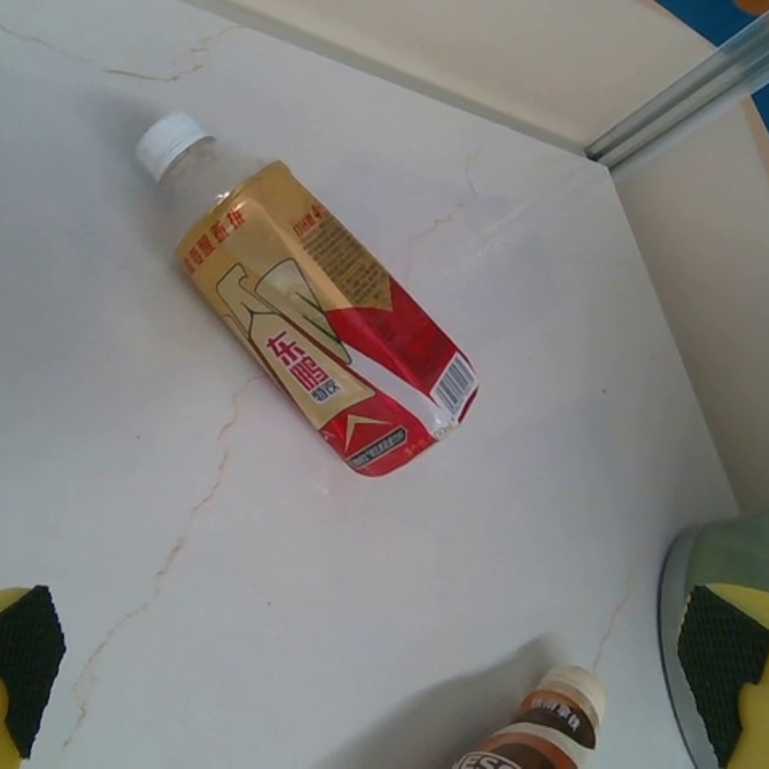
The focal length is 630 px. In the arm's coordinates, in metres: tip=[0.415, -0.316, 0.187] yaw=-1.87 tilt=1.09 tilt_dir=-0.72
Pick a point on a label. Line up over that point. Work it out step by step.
Label: at (313, 305)
Spot straight below the gripper: (68, 675)
Gap right in the picture ~ 0.054 m
Gap up in the picture ~ 0.137 m
Picture right, in the arm's axes = (cos(yaw), sin(yaw)) = (cos(-1.87), sin(-1.87)) = (-0.295, -0.956)
Picture up, in the arm's axes = (-sin(yaw), cos(yaw)) = (0.956, -0.295)
Move = gap right * picture right + gap up * picture up = 0.054 * (-0.295, -0.956) + 0.137 * (0.956, -0.295) = (0.115, -0.092) m
New position = tip + move = (0.415, -0.316) + (0.115, -0.092) = (0.530, -0.408) m
Length of the move = sqrt(0.115**2 + (-0.092)**2) = 0.147 m
Lined up to begin with (within 0.02 m)? 0.147 >= 0.02, so no
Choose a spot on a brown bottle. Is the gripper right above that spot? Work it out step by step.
Brown bottle: at (551, 736)
Spot straight below the gripper: (68, 675)
Gap right in the picture ~ 0.199 m
Gap up in the picture ~ -0.021 m
Picture right, in the arm's axes = (cos(yaw), sin(yaw)) = (cos(-1.87), sin(-1.87)) = (-0.295, -0.956)
Picture up, in the arm's axes = (-sin(yaw), cos(yaw)) = (0.956, -0.295)
Move = gap right * picture right + gap up * picture up = 0.199 * (-0.295, -0.956) + (-0.021) * (0.956, -0.295) = (-0.079, -0.184) m
New position = tip + move = (0.415, -0.316) + (-0.079, -0.184) = (0.336, -0.500) m
Length of the move = sqrt((-0.079)**2 + (-0.184)**2) = 0.200 m
Lined up (within 0.02 m)? 0.200 >= 0.02, so no
